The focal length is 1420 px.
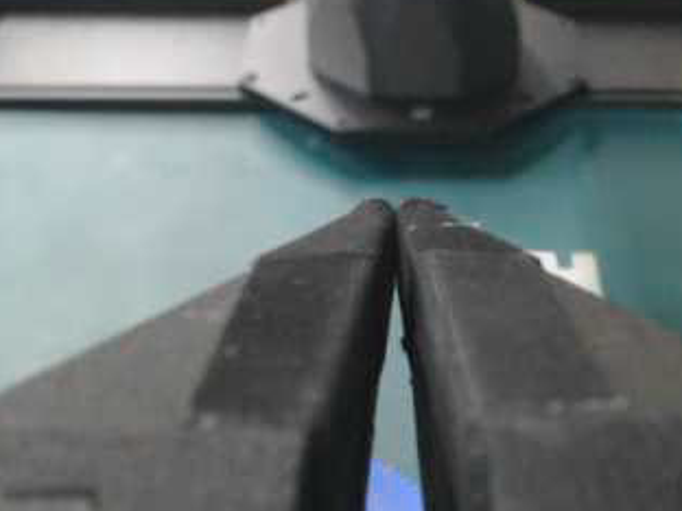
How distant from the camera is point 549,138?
75.6cm

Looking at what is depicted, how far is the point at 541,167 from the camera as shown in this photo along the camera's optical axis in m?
0.731

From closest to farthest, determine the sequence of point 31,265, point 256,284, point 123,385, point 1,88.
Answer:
point 123,385 → point 256,284 → point 31,265 → point 1,88

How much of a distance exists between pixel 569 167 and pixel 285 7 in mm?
230

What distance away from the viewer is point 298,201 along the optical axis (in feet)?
2.331

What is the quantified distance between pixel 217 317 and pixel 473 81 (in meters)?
0.662

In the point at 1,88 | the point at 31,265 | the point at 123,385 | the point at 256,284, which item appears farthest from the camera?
the point at 1,88

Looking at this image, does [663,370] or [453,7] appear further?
[453,7]

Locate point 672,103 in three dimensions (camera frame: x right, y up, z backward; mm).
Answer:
(186, 85, -788)

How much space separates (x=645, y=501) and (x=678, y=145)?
0.711 m

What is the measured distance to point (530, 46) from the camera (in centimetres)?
80.5

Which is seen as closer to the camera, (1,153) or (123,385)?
(123,385)

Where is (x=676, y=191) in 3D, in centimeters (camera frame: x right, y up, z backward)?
(16.9, 3.2, -70.9)

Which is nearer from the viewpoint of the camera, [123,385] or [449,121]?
[123,385]

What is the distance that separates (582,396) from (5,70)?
818mm

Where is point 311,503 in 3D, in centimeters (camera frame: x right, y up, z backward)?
(-0.1, -1.1, -6.6)

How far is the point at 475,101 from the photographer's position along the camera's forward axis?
746 mm

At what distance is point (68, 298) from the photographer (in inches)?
25.52

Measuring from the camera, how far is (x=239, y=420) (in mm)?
72

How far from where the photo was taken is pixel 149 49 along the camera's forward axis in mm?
873

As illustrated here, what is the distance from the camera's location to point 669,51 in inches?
33.29

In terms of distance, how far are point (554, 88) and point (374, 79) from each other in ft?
0.328
